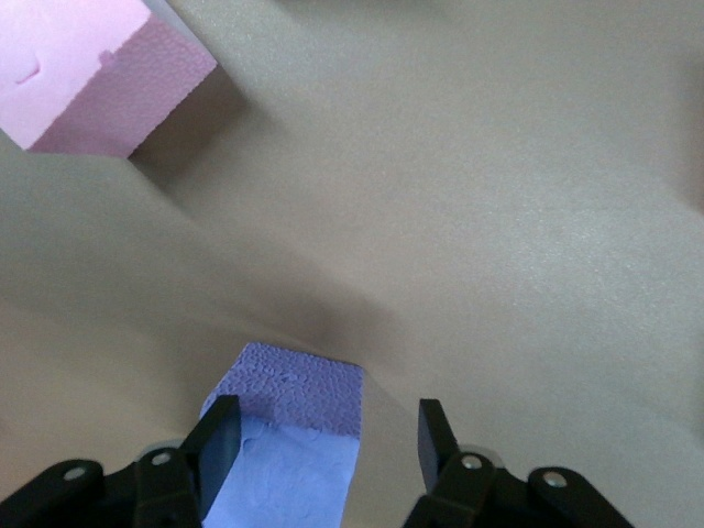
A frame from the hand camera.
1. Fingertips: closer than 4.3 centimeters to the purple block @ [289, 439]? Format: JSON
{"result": true}
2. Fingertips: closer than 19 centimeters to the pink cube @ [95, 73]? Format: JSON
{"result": true}
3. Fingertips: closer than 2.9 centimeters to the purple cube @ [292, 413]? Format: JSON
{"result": true}
